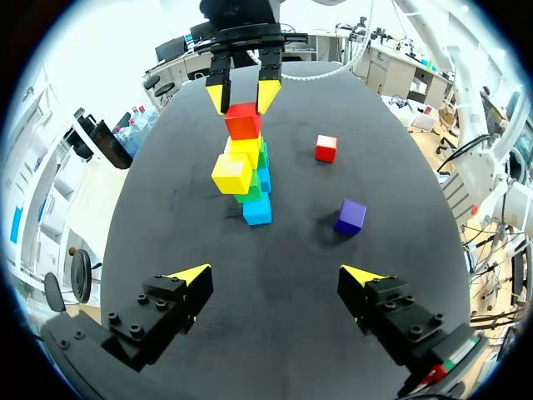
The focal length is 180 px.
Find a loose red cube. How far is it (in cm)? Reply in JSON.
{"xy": [326, 147], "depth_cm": 24.4}
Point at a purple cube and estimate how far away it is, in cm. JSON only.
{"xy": [351, 215], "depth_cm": 18.9}
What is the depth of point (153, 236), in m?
0.23
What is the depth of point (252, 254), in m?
0.21
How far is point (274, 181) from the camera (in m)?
0.26
